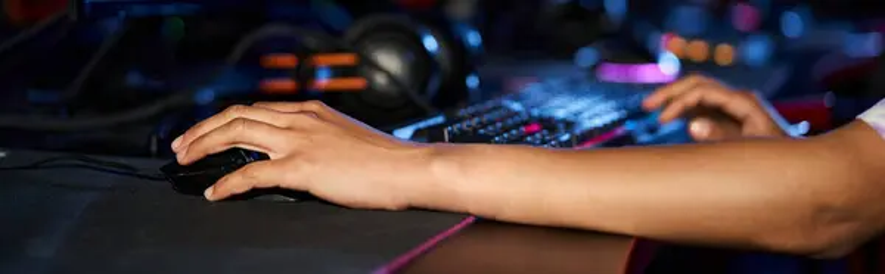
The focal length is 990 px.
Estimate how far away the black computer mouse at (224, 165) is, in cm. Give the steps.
Endpoints: (172, 188), (308, 194)
Physical size: about 8.8 cm
Size in pixels = sqrt((308 - 172)^2 + (194 - 188)^2) = 136 px
Distance = focal length * physical size / size in pixels = 990 * 8.8 / 136 = 64.1 cm
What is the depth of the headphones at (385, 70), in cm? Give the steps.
Endpoints: (311, 84), (478, 84)
Physical size: about 19.0 cm
Size in pixels = 478 - 311 = 167 px
Distance = focal length * physical size / size in pixels = 990 * 19.0 / 167 = 112.6 cm
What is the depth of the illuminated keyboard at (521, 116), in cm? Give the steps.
Endpoints: (398, 126), (625, 126)
Physical size: about 20.4 cm
Size in pixels = 625 - 398 = 227 px
Distance = focal length * physical size / size in pixels = 990 * 20.4 / 227 = 89.0 cm
